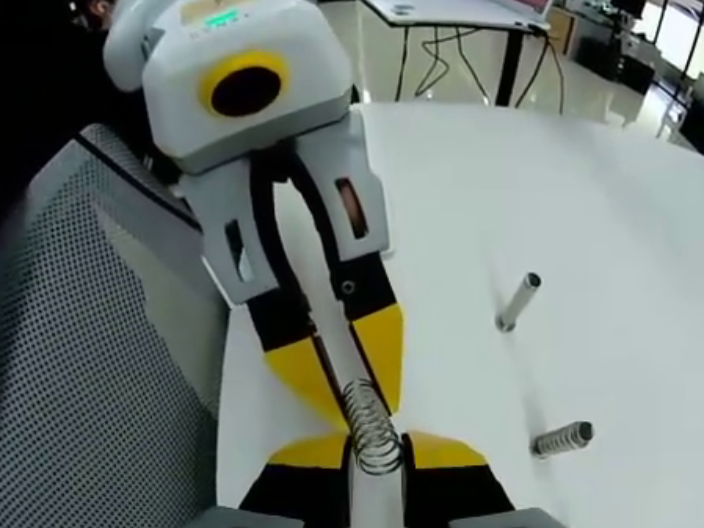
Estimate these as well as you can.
Input: Guess how far the spot at (256, 260) is from the lens.
Options: 129mm | 455mm | 854mm | 242mm
Output: 129mm
Input: Depth estimate for the spot at (386, 116), please.
Options: 745mm | 434mm
Output: 434mm
Input: What's the depth of the spot at (606, 368) in this frame?
Options: 106mm | 667mm | 361mm | 196mm
Output: 196mm
Input: What's the length of the vector from the spot at (497, 467) to the spot at (256, 260)?
Options: 99mm | 652mm | 348mm | 186mm
Output: 186mm
Input: Say the depth of the spot at (105, 462).
Options: 209mm | 82mm | 52mm | 131mm
Output: 131mm
Input: From this vantage point, how far off is the spot at (497, 467)?
Options: 1149mm | 165mm | 602mm | 315mm
Output: 165mm
Input: what is distance of the spot at (325, 339) to the camera
Options: 234mm | 331mm | 117mm | 165mm
Output: 234mm
Input: I want to know how far the spot at (325, 339) is from the spot at (105, 462).
Options: 179mm | 308mm
Output: 179mm
